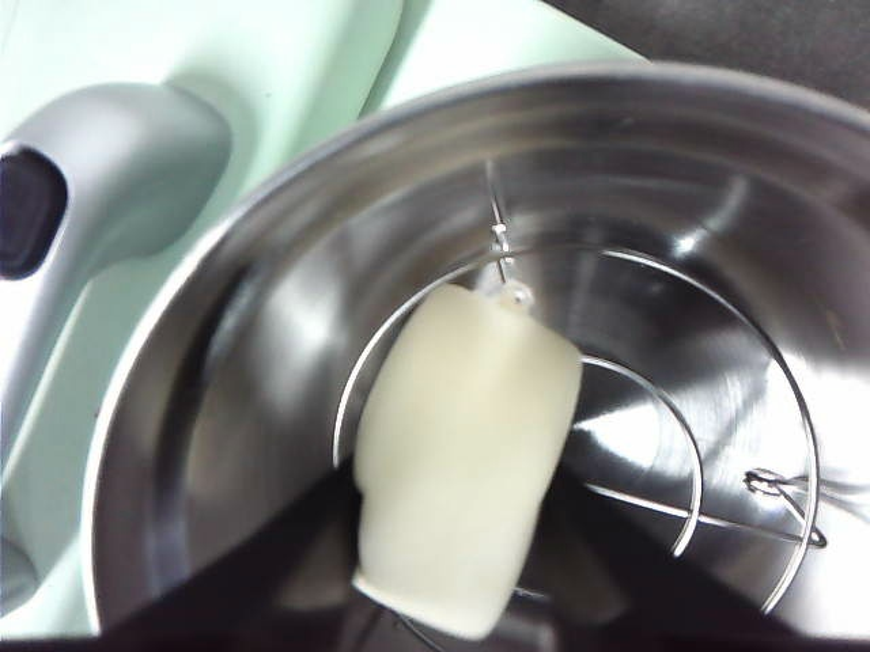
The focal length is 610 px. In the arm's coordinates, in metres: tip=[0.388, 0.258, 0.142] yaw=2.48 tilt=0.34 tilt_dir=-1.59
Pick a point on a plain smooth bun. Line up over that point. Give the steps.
Plain smooth bun: at (464, 448)
Spot straight below the gripper: (450, 471)
Offset right in the image ~ 0.007 m
Offset up in the image ~ 0.013 m
Image right, in the arm's axes = (cos(yaw), sin(yaw)) = (cos(2.48), sin(2.48)) = (-0.789, 0.614)
Image up, in the arm's axes = (-sin(yaw), cos(yaw)) = (-0.614, -0.789)
Move = offset right * image right + offset up * image up = 0.007 * (-0.789, 0.614) + 0.013 * (-0.614, -0.789) = (-0.014, -0.006) m
Target = tip + move = (0.388, 0.258) + (-0.014, -0.006) = (0.374, 0.252) m
Distance to move = sqrt((-0.014)**2 + (-0.006)**2) = 0.015 m
Lined up already (within 0.02 m)? 0.015 < 0.02, so yes
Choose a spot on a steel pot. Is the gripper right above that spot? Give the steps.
Steel pot: at (258, 272)
Spot straight below the gripper: (450, 471)
Offset right in the image ~ -0.026 m
Offset up in the image ~ 0.040 m
Image right, in the arm's axes = (cos(yaw), sin(yaw)) = (cos(2.48), sin(2.48)) = (-0.789, 0.614)
Image up, in the arm's axes = (-sin(yaw), cos(yaw)) = (-0.614, -0.789)
Move = offset right * image right + offset up * image up = -0.026 * (-0.789, 0.614) + 0.040 * (-0.614, -0.789) = (-0.004, -0.048) m
Target = tip + move = (0.388, 0.258) + (-0.004, -0.048) = (0.384, 0.210) m
Distance to move = sqrt((-0.004)**2 + (-0.048)**2) = 0.048 m
Lined up (within 0.02 m)? 0.048 >= 0.02, so no
